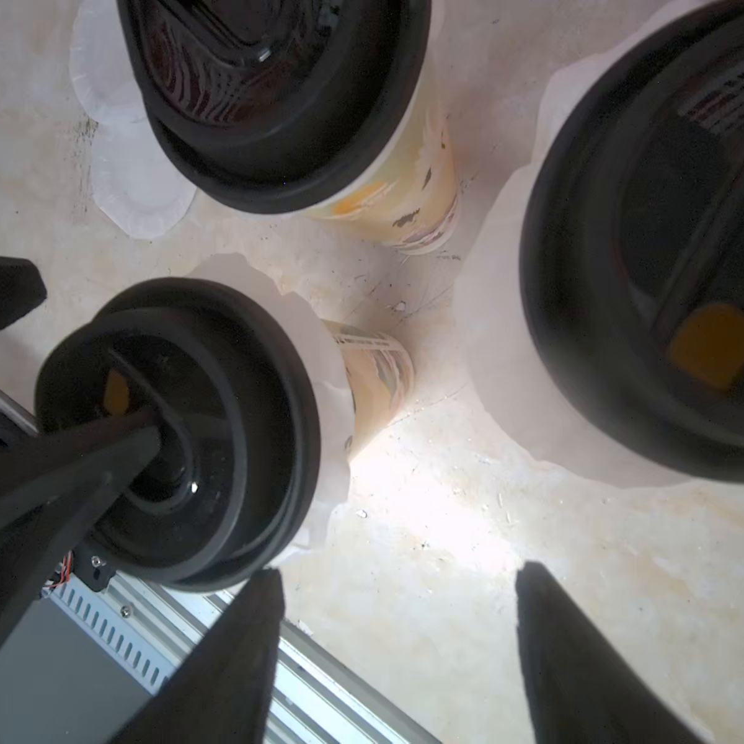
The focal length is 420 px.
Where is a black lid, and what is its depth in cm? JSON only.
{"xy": [276, 86], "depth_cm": 10.3}
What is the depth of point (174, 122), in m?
0.112
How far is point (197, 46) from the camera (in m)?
0.107
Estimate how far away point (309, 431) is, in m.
0.117
